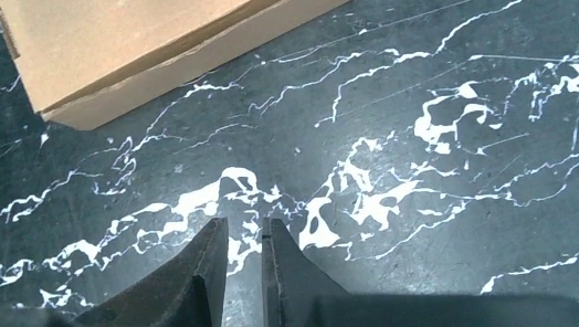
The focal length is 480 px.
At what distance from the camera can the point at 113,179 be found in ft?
0.92

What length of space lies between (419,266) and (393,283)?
0.02 m

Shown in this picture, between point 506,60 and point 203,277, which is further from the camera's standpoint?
point 506,60

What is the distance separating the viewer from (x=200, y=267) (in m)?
0.10

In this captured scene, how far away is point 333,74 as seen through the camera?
10.81 inches

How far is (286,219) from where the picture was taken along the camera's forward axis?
270mm

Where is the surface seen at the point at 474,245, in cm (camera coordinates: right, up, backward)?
(9.9, -4.4, -26.2)

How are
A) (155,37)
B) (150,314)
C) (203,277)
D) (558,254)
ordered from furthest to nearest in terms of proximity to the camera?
1. (558,254)
2. (155,37)
3. (203,277)
4. (150,314)

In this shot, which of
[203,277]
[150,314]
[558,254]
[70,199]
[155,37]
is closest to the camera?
[150,314]

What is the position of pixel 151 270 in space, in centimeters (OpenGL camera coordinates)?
(-8.0, -6.2, -27.4)

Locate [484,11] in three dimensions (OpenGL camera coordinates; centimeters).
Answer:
(10.8, 8.4, -27.1)

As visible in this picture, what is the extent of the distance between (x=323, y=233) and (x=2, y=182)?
0.20 metres

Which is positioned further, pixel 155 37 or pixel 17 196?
pixel 17 196

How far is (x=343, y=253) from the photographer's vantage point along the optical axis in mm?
267

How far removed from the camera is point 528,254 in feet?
0.85

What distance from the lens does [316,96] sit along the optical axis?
274mm

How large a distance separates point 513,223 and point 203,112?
0.596ft

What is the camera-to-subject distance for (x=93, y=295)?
27.5 centimetres

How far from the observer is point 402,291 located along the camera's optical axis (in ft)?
0.86

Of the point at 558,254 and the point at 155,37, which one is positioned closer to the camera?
the point at 155,37

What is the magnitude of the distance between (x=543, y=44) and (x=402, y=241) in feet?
0.43

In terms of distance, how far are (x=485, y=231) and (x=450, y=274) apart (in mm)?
30

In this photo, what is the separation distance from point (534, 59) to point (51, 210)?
0.951ft
